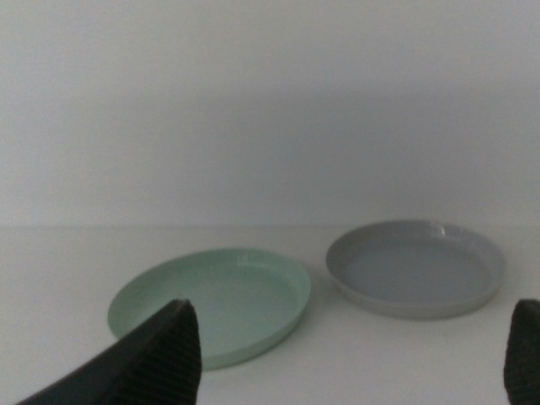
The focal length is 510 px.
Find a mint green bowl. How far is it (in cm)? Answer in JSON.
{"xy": [244, 286], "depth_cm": 52.1}
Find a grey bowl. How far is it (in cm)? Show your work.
Pixel: (417, 269)
Edges: (329, 269), (504, 269)
Size in pixels = 504 − 329 = 175 px
Real size ≈ 18.1 cm
Depth = focal length × real size ÷ size in pixels = 510 × 18.1 ÷ 175 = 52.7 cm
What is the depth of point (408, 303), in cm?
49.3
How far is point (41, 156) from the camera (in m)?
0.661
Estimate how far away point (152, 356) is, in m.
0.091
